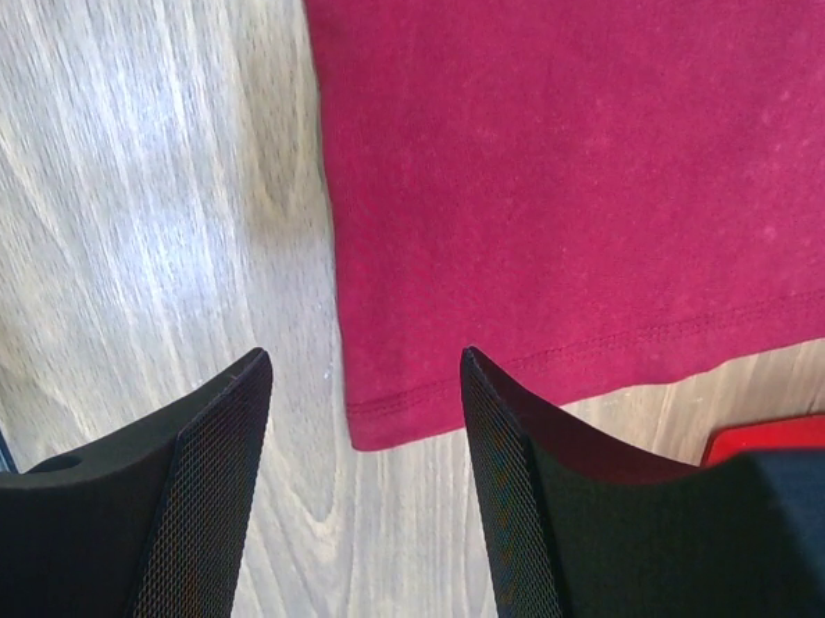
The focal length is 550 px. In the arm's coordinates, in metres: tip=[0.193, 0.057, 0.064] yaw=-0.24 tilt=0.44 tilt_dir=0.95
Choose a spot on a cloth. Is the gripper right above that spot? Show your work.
Cloth: pixel (572, 139)
Where the gripper would land: (341, 279)
Gap right in the picture ≈ 0.082 m
Gap up in the picture ≈ 0.046 m
Picture right, in the arm's axes = (cos(yaw), sin(yaw)) = (cos(-0.24), sin(-0.24)) = (0.971, -0.238)
Picture up, in the arm's axes = (-sin(yaw), cos(yaw)) = (0.238, 0.971)
Move = gap right · picture right + gap up · picture up = 0.082 · (0.971, -0.238) + 0.046 · (0.238, 0.971) = (0.091, 0.025) m
New position = tip + move = (0.193, 0.057) + (0.091, 0.025) = (0.284, 0.082) m
Length of the move = √(0.091² + 0.025²) = 0.094 m
Lined up (within 0.02 m)? 0.094 ≥ 0.02, so no
